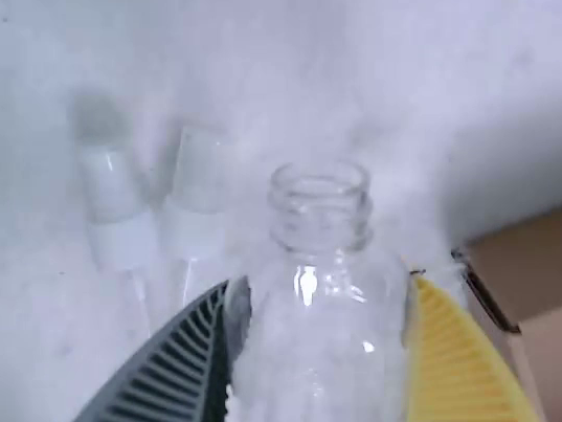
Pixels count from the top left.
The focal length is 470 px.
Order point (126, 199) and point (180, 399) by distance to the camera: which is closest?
Point (180, 399)
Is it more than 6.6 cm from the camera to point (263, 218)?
Yes
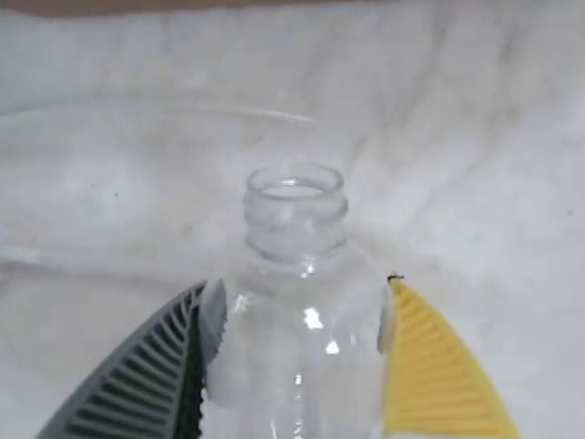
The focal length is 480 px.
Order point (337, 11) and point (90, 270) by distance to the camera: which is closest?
Point (337, 11)
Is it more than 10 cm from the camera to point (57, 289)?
Yes
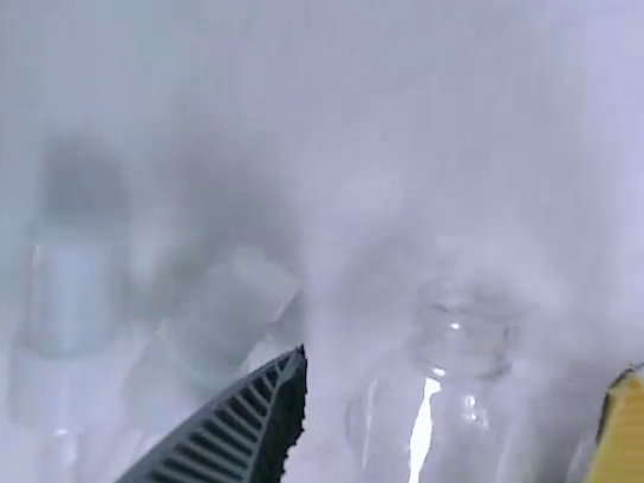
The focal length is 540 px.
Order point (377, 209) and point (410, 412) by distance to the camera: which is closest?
Point (377, 209)
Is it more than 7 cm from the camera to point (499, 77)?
Yes
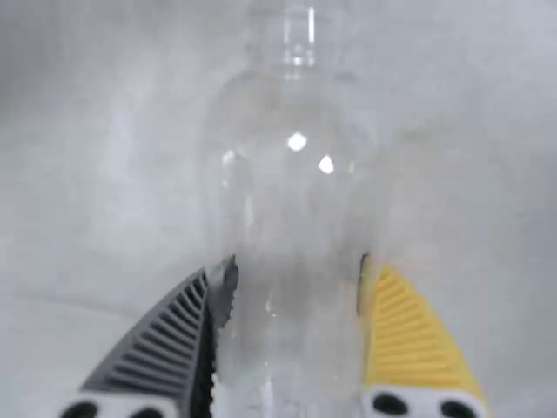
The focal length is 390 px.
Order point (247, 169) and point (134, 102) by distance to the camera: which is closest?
Point (134, 102)
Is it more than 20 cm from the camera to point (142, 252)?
No
